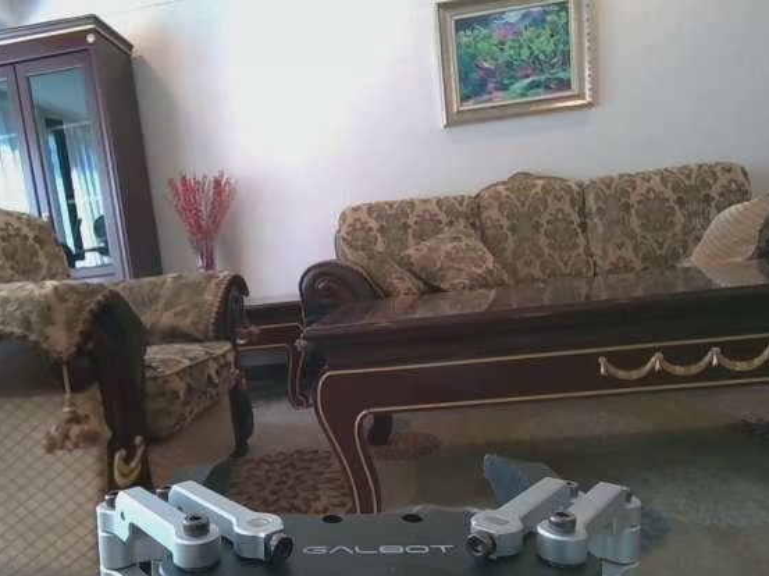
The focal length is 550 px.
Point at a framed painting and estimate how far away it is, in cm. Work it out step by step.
Pixel: (516, 56)
Edge pixels: (441, 63), (590, 52)
Apparent span = sqrt((590 - 441)^2 + (63 - 52)^2) = 149 px
Actual span ≈ 81.0 cm
Distance from the camera = focal length * actual span / apparent span = 550 * 81.0 / 149 = 299.0 cm
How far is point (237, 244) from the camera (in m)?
3.40
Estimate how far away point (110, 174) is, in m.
3.02
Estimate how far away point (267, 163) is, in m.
3.31
